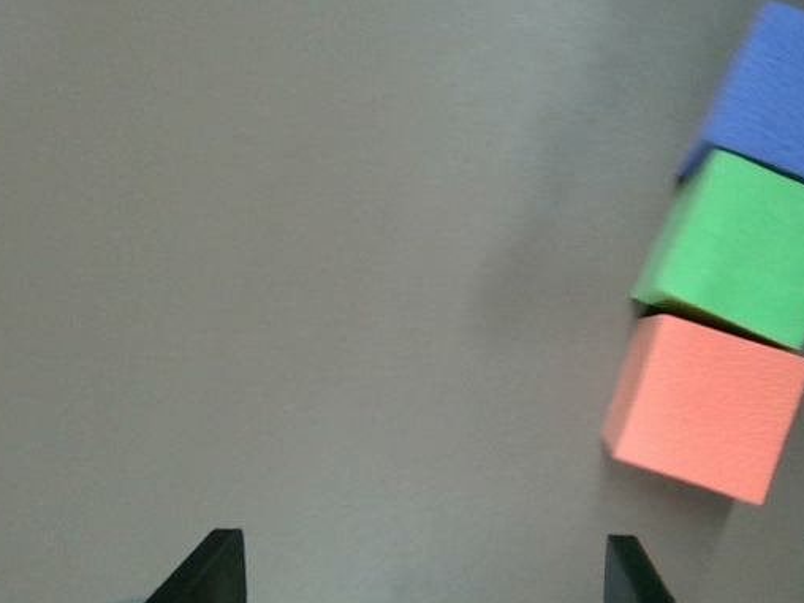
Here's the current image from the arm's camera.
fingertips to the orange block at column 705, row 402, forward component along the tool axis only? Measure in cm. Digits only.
7.3
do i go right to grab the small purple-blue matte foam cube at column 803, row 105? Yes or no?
Yes.
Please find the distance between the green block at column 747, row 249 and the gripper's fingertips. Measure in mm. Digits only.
167
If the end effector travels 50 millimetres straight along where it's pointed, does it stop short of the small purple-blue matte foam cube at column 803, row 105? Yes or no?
Yes.
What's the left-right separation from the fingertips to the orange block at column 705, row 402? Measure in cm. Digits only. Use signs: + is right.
10.2
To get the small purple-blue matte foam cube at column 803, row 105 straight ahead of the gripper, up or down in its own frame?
up
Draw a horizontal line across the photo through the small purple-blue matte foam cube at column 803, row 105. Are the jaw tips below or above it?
Below.
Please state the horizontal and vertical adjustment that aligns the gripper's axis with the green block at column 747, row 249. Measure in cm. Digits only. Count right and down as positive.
(11.8, -8.8)
